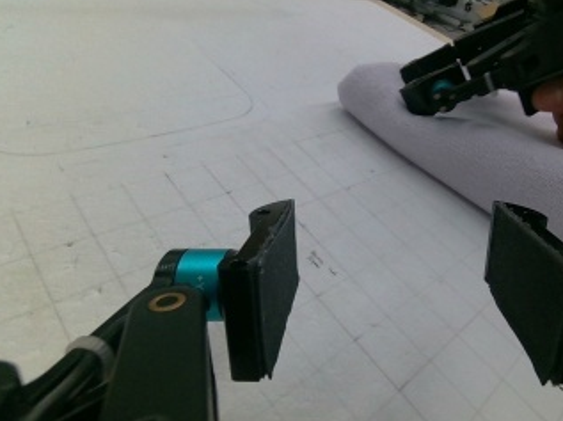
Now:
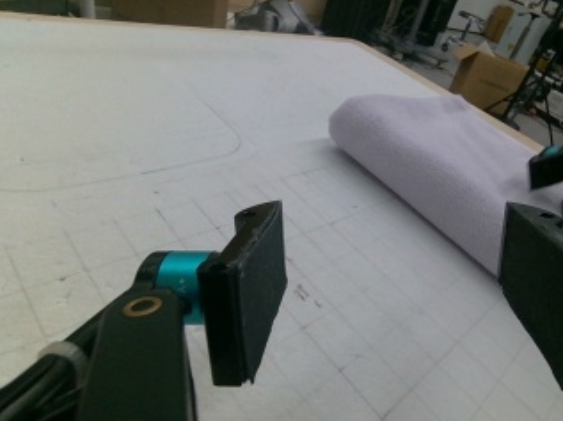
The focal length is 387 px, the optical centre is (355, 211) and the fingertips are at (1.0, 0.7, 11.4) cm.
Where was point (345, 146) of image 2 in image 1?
[356, 114]
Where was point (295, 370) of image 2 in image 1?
[309, 339]
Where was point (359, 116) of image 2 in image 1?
[368, 86]
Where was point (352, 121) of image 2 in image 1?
[361, 91]
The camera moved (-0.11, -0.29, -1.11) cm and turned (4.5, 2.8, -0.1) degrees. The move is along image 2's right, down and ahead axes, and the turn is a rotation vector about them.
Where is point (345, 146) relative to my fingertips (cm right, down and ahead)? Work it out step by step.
Same point in image 1: (356, 114)
Lens distortion: small
Corrected for the turn = (356, 114) rotated by (-4.5, -2.8, 0.1) degrees = (337, 146)
Parallax in x = 337 − 345 = -8 px, too small to triangulate
Depth ≈ 28.2 cm
Right of the camera = (x − centre x) × depth ÷ focal length = (345 − 355) × 28.2 ÷ 387 = -0.7 cm
Down from the camera = (y − centre y) × depth ÷ focal length = (146 − 211) × 28.2 ÷ 387 = -4.7 cm
From the fingertips = (right, down, depth) − fingertips = (-0.7, -4.7, 28.2) − (1.0, 0.7, 11.4) = (-1.7, -5.4, 16.8) cm
Would the fingertips close on that exact spot? no
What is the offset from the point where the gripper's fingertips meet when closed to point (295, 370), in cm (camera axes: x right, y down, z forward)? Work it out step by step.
Same point in image 1: (309, 339)
Lens distortion: small
Corrected for the turn = (309, 339) rotated by (-4.5, -2.8, 0.1) degrees = (288, 375)
Parallax in x = 288 − 295 = -7 px, too small to triangulate
Depth ≈ 15.1 cm
Right of the camera = (x − centre x) × depth ÷ focal length = (295 − 355) × 15.1 ÷ 387 = -2.3 cm
Down from the camera = (y − centre y) × depth ÷ focal length = (370 − 211) × 15.1 ÷ 387 = 6.2 cm
From the fingertips = (right, down, depth) − fingertips = (-2.3, 6.2, 15.1) − (1.0, 0.7, 11.4) = (-3.3, 5.5, 3.7) cm
Would the fingertips close on that exact spot? no
